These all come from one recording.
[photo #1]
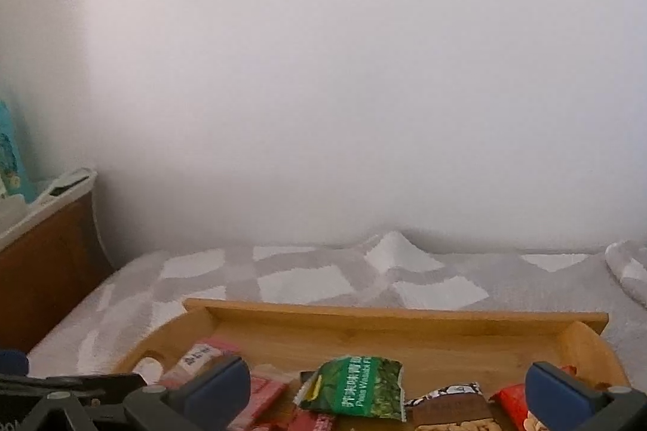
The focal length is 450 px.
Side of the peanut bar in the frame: right.
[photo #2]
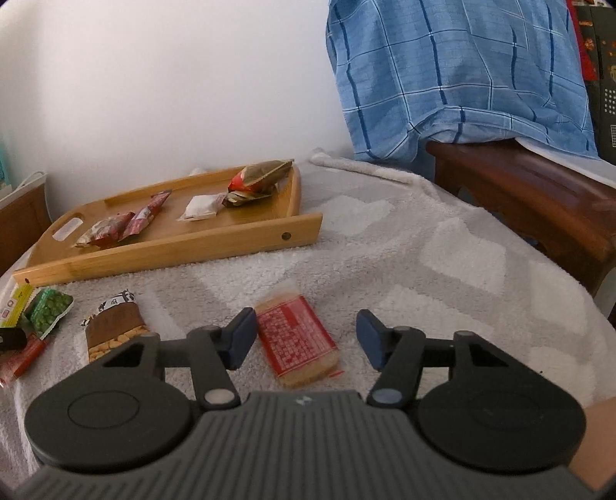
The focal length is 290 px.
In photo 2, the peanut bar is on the left.
